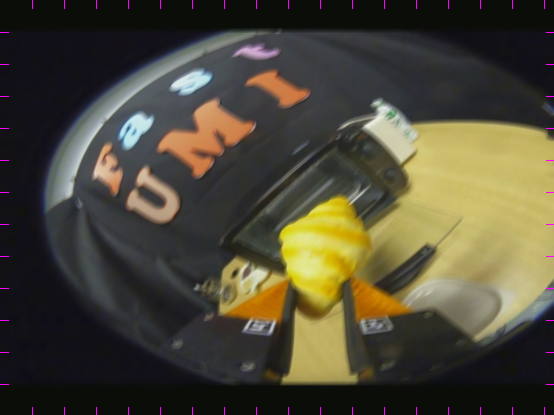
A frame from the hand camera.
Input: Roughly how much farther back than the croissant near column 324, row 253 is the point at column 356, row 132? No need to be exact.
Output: approx. 16 cm
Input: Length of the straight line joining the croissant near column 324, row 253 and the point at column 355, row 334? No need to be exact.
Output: approx. 7 cm
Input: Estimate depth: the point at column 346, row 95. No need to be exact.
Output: approx. 72 cm
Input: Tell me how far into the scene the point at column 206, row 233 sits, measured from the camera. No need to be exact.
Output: approx. 92 cm
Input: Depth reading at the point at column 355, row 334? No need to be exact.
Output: approx. 6 cm
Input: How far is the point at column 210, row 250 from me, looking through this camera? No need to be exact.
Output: approx. 97 cm
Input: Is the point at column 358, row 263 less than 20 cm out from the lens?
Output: yep
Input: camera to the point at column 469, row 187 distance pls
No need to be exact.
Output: approx. 19 cm
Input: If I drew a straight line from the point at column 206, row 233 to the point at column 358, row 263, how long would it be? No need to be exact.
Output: approx. 91 cm
